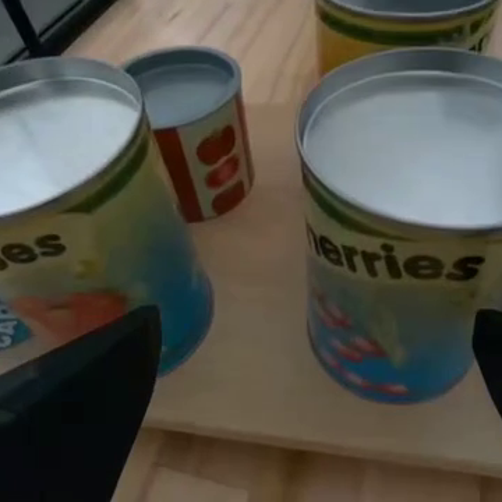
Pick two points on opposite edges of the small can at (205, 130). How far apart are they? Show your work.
Physical span ~ 8.2 cm
Edge pixels: (173, 47), (235, 206)
Span in the image = sqrt((235 - 173)**2 + (206 - 47)**2) = 171 px
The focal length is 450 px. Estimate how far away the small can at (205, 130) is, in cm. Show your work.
Depth = focal length * physical span / span in the image = 450 * 8.2 / 171 = 21.6 cm
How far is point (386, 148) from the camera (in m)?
0.107
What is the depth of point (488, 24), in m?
0.150
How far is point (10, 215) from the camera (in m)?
0.101
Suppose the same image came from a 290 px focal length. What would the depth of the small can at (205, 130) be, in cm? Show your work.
Depth = focal length * physical span / span in the image = 290 * 8.2 / 171 = 13.9 cm
